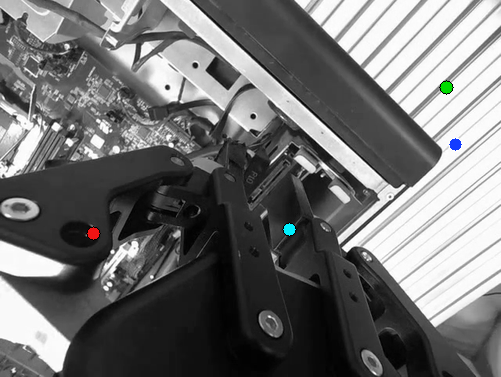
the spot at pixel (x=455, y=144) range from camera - 34.4 cm.
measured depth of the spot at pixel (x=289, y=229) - 12.8 cm.
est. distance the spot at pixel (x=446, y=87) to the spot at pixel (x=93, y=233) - 37.2 cm.
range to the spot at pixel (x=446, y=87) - 32.4 cm.
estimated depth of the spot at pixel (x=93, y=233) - 6.7 cm.
